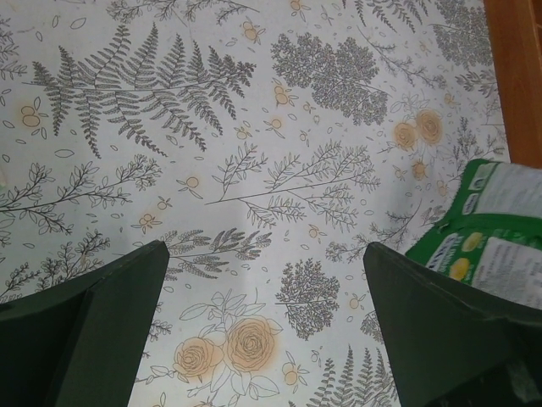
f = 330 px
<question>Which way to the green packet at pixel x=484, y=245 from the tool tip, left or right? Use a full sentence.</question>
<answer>For alignment with the green packet at pixel x=484, y=245, the direction of travel is right.</answer>
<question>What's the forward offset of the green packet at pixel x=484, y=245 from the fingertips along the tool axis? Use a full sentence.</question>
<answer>In the gripper's forward direction, the gap from the tips to the green packet at pixel x=484, y=245 measures 4.4 centimetres.</answer>
